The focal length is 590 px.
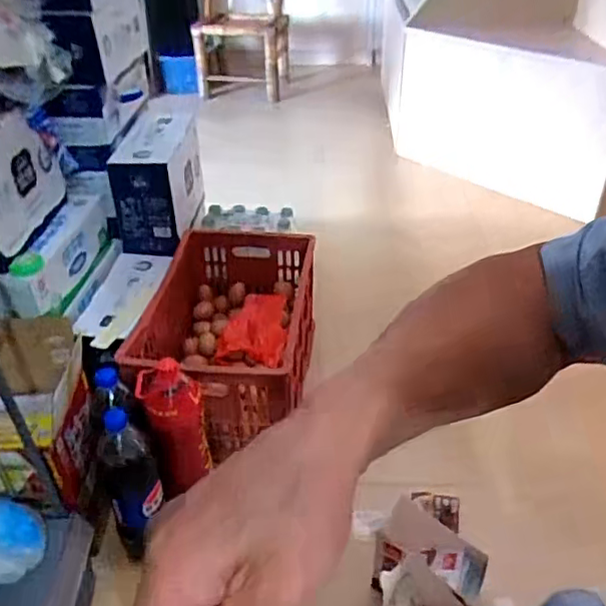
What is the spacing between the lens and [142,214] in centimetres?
118.7

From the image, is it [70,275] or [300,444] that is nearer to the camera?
[300,444]

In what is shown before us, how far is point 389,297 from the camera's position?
1630 mm

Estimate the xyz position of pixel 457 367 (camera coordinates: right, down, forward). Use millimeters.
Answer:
(85, 35, 325)

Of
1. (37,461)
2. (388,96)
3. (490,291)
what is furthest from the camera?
(388,96)

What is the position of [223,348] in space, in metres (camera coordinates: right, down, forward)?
(-0.168, 0.096, 1.250)

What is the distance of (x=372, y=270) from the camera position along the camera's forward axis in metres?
1.541

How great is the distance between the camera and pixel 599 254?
1.061 ft

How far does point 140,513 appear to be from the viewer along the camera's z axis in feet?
3.004

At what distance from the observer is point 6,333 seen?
92.5 centimetres

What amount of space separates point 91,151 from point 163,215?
0.184 m

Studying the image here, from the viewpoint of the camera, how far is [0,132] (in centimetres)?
89.0

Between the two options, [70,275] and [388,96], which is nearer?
[70,275]

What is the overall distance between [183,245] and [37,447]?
1.849 ft

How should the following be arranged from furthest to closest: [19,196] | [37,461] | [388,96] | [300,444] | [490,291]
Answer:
1. [388,96]
2. [19,196]
3. [37,461]
4. [490,291]
5. [300,444]

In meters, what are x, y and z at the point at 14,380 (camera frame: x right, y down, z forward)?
(-0.472, 0.126, 0.964)

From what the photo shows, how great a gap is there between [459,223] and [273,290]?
0.539 m

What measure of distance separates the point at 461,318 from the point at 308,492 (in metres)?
0.161

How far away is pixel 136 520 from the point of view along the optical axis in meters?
0.917

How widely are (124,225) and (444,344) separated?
3.353ft

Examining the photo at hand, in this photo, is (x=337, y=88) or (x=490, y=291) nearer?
(x=490, y=291)

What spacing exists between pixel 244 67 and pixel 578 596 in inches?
60.20

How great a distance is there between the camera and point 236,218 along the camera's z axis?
4.302 ft
